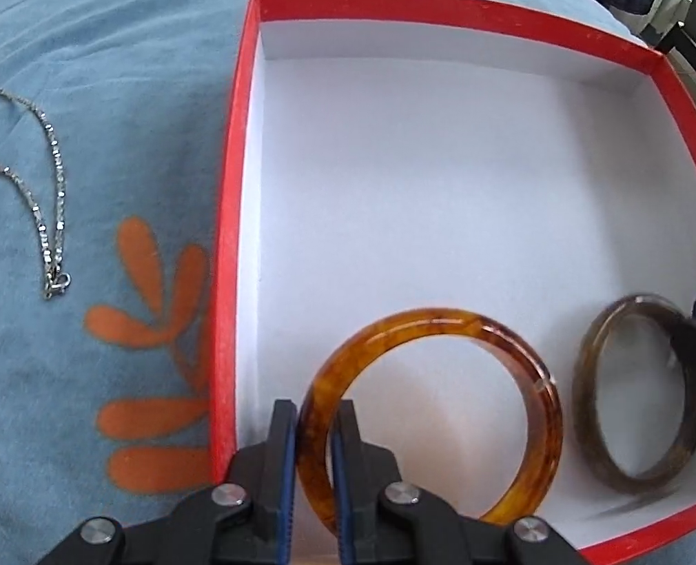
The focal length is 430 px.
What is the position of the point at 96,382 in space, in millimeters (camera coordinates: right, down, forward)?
(-76, 30, 110)

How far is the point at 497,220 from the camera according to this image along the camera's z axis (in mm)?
152

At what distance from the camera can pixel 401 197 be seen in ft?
0.503

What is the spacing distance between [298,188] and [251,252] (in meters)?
0.037

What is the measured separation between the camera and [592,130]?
0.174m

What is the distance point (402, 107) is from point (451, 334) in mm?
103

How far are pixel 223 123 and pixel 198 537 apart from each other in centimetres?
15.0

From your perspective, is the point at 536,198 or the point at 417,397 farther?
the point at 536,198

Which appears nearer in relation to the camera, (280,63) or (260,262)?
(260,262)

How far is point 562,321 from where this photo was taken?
0.137 m

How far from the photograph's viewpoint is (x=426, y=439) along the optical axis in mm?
116

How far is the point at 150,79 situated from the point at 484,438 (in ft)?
0.668

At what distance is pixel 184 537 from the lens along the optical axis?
59 millimetres

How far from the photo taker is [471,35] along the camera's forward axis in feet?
0.532

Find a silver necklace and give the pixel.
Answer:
(41, 197)

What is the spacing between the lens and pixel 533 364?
0.113m

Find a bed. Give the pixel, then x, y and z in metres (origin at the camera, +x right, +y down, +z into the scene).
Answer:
[41,45], at (-0.186, -0.153, 0.182)

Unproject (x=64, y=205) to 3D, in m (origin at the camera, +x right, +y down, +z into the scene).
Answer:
(-0.108, -0.031, 0.134)

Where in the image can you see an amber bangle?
(454, 328)

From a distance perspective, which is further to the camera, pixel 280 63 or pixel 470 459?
pixel 280 63

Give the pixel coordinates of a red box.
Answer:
(688, 128)
